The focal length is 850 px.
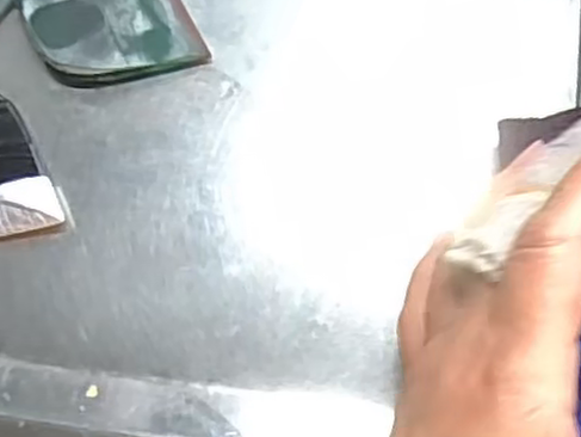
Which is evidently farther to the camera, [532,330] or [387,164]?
[387,164]

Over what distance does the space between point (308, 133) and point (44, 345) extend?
0.418 feet

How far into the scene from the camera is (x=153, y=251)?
1.045ft

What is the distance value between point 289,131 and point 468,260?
0.12 m

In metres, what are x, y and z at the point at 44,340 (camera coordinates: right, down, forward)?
(-0.090, 0.045, 0.312)

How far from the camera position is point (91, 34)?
1.105 feet

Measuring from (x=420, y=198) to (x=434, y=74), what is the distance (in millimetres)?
53

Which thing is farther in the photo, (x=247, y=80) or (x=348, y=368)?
(x=247, y=80)

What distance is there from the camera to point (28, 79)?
0.34 metres

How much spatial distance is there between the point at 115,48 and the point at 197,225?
7.7cm

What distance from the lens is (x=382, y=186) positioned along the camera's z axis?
32.2 centimetres

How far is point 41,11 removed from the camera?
0.34 metres

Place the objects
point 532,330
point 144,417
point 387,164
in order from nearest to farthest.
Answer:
point 532,330
point 144,417
point 387,164

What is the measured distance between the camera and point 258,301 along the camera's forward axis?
0.31 metres

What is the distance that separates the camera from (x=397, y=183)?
322 mm

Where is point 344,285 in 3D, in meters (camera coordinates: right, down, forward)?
(0.019, 0.025, 0.308)

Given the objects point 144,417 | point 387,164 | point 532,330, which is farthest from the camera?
point 387,164

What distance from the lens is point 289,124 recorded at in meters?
0.33

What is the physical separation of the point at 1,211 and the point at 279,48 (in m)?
0.12

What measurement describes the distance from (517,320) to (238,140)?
157 mm

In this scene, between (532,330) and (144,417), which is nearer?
(532,330)

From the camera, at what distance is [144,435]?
292 millimetres

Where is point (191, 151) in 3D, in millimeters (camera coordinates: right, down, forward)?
(-38, -26, 328)
